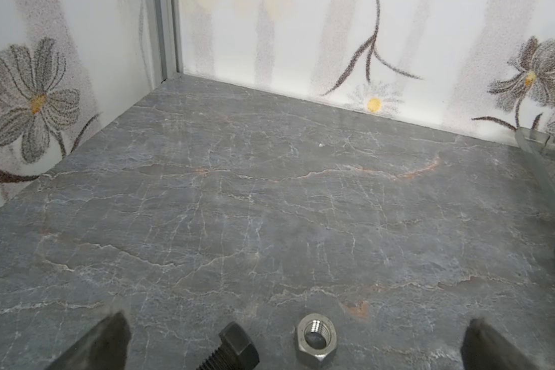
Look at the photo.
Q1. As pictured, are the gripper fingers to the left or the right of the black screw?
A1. right

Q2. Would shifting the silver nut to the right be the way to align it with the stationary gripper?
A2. Nope

